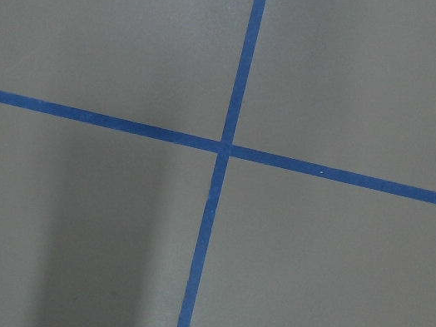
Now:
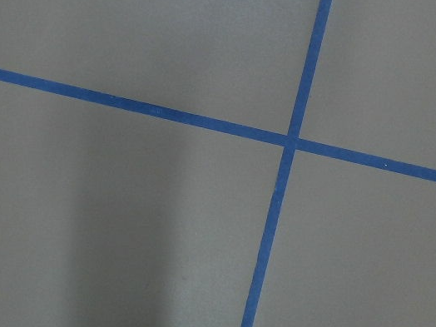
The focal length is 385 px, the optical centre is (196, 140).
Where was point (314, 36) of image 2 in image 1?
[247, 41]
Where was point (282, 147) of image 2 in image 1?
[216, 154]
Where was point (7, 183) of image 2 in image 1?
out of view
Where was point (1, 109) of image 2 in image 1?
out of view
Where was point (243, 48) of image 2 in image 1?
[175, 53]
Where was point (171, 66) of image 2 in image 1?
[101, 71]
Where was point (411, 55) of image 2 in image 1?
[344, 61]
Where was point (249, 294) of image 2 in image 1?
[181, 309]
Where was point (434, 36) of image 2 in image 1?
[367, 42]
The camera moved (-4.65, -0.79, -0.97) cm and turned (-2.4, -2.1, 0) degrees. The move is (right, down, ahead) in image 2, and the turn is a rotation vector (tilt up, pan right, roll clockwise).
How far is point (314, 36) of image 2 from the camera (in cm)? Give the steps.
In image 1: (247, 41)
Lens distortion: small
Without the rotation = (247, 41) rotated by (2.4, 2.1, 0) degrees = (262, 23)
Shift in x = 262 - 314 = -52 px
Pixels from centre = 262 - 196 = 66 px
Depth = (focal length * move right - pixels from centre * move ahead) / shift = (385 * (-4.65) - 66 * (-0.97)) / (-52) = (-1790.25 - (-64.02)) / (-52) = -1726.23 / (-52) = 33.2 cm
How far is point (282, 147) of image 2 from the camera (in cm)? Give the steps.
In image 1: (216, 154)
Lens distortion: small
Without the rotation = (216, 154) rotated by (2.4, 2.1, 0) degrees = (230, 138)
Shift in x = 230 - 282 = -52 px
Pixels from centre = 230 - 196 = 34 px
Depth = (focal length * move right - pixels from centre * move ahead) / shift = (385 * (-4.65) - 34 * (-0.97)) / (-52) = (-1790.25 - (-32.98)) / (-52) = -1757.27 / (-52) = 33.8 cm
